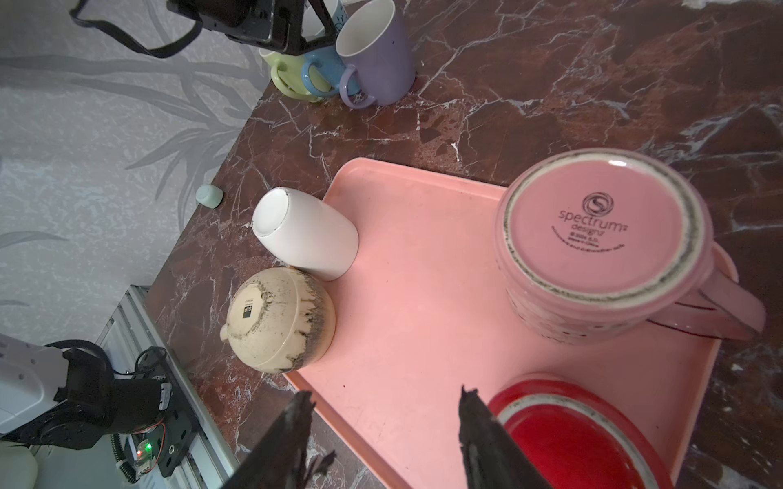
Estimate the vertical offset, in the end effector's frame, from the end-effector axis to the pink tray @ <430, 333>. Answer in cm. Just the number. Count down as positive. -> 10.0
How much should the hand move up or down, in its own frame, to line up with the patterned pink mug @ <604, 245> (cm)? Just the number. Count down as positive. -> -3.1
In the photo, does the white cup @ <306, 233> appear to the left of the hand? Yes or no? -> Yes
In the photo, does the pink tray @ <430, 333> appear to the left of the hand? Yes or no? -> No
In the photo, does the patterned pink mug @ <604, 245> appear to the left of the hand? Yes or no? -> No
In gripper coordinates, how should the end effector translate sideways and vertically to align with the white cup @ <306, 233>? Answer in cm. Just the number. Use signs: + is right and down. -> [-7.9, 2.5]
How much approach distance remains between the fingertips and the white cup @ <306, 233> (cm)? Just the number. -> 19.0
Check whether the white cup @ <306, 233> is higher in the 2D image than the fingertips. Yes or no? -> Yes
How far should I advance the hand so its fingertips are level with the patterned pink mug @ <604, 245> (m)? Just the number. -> 0.053
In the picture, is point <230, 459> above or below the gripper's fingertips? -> Below
